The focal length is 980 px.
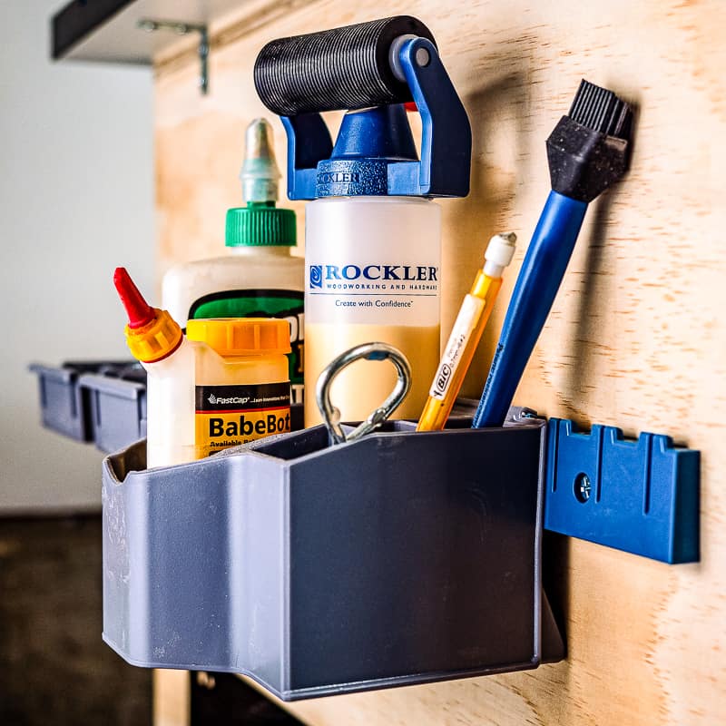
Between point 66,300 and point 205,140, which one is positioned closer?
point 205,140

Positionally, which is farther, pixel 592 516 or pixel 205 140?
pixel 205 140

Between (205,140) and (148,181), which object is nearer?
(205,140)

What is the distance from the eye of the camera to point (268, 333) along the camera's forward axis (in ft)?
1.41

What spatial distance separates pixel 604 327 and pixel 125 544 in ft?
0.69

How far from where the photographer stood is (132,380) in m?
0.65

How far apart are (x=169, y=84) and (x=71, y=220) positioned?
0.63 metres

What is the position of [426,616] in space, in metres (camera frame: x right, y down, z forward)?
(0.02, 0.10, 0.37)

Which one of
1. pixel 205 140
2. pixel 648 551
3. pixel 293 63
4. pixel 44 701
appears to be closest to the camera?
pixel 648 551

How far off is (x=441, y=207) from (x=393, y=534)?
192mm

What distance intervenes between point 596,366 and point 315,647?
0.16 meters

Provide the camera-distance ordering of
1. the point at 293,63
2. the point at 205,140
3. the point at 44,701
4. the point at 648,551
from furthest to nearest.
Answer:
the point at 44,701
the point at 205,140
the point at 293,63
the point at 648,551

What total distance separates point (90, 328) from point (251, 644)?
116 cm

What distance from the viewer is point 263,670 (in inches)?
14.4

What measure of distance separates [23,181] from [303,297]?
1015 mm

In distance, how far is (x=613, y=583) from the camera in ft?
1.28

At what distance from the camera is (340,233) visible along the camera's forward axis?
0.42 metres

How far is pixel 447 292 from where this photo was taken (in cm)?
50

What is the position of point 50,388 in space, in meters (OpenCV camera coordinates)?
(-0.25, 0.02, 0.78)

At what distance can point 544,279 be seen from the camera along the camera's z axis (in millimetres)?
375

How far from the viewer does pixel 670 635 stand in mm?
364

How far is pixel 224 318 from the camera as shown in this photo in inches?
17.9

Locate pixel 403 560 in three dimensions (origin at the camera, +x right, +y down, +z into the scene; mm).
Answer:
(15, 73, 365)
